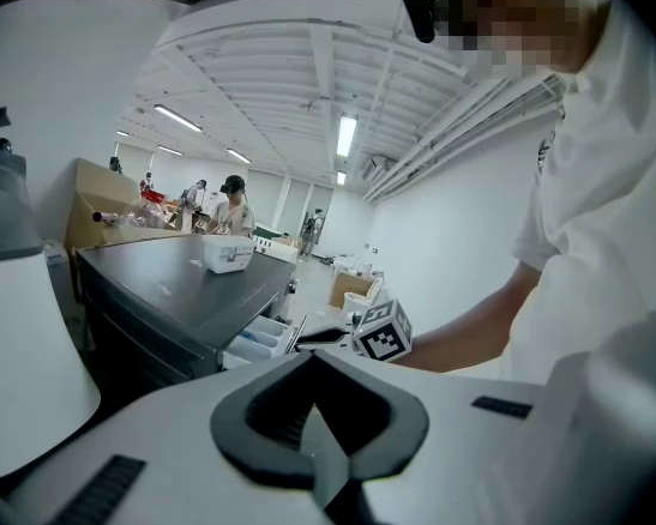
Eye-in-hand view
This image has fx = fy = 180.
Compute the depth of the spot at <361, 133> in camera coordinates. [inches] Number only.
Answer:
89.2
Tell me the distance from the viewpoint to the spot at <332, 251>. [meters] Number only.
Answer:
4.673
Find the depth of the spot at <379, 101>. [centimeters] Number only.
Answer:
158.6
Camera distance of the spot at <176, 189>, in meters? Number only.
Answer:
3.704
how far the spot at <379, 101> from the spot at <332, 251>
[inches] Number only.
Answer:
136.5
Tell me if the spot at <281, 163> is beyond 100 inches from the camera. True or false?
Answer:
True.
